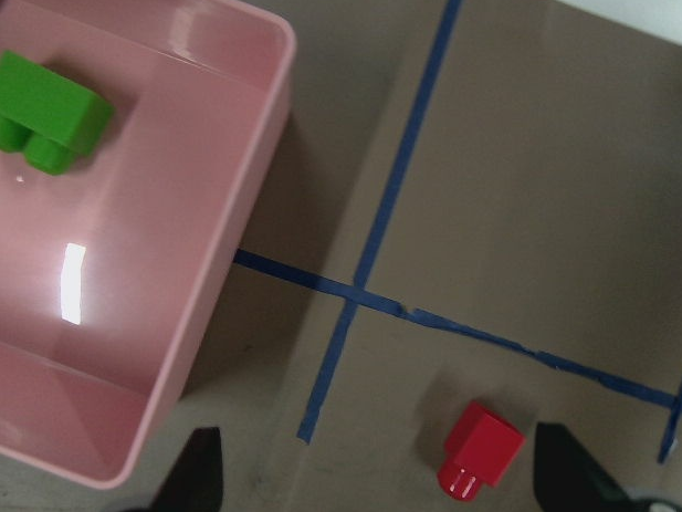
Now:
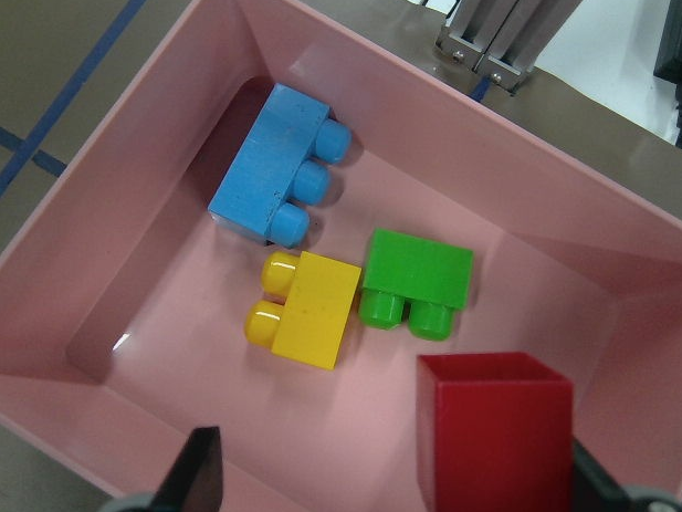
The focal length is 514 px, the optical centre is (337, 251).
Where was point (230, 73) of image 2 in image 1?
out of view
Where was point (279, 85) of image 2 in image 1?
out of view
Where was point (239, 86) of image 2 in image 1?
out of view
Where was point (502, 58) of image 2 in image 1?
out of view
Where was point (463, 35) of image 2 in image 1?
out of view
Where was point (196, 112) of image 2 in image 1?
out of view
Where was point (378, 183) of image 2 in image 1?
[23, 25]
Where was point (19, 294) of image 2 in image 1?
out of view
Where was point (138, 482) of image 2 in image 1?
out of view
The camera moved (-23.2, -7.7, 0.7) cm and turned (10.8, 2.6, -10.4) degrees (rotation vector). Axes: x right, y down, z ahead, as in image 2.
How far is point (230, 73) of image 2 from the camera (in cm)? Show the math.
Match in image 1: out of view, so can't triangulate
Estimated depth ≈ 33.1 cm
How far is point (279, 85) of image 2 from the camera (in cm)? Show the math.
Match in image 1: out of view, so can't triangulate
Estimated depth ≈ 32.7 cm
